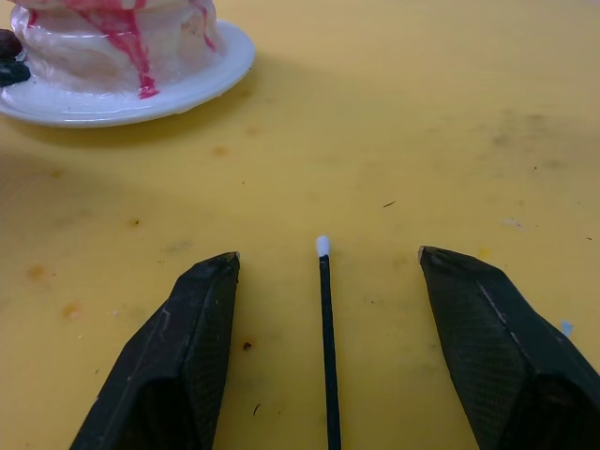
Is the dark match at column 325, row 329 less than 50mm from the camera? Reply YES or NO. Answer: NO
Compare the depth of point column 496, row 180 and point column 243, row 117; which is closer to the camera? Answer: point column 496, row 180
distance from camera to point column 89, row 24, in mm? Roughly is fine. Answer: 132mm
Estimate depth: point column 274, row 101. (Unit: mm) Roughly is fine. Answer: 174mm
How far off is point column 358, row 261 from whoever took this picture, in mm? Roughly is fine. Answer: 110mm
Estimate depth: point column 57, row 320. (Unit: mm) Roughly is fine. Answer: 95mm
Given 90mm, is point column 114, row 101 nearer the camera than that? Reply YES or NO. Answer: NO
